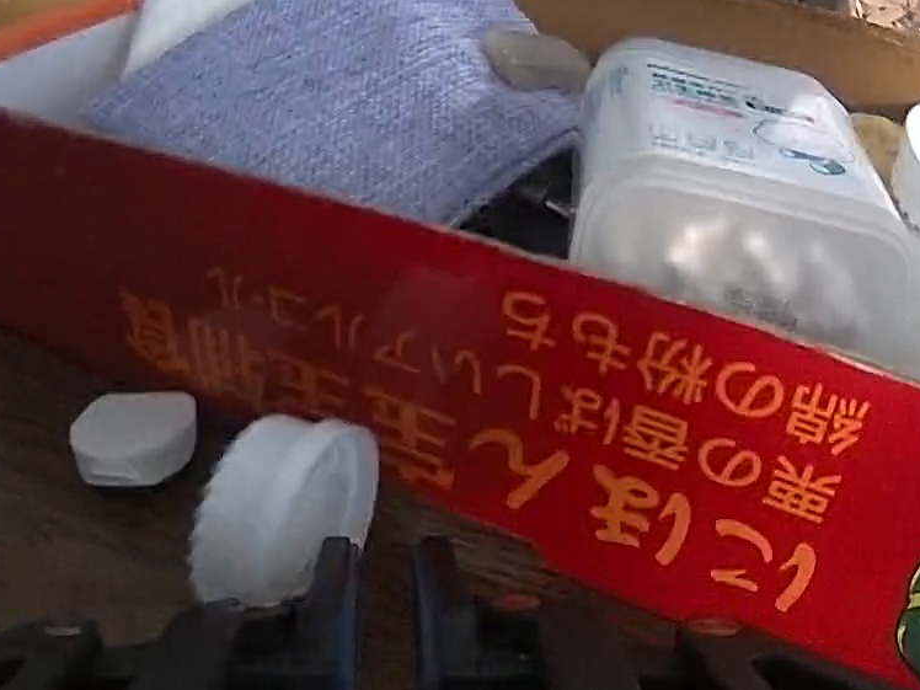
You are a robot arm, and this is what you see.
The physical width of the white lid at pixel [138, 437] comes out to 2.8 cm.
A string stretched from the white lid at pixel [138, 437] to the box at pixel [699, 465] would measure 11.4 cm.
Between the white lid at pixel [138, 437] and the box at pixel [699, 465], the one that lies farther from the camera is the white lid.
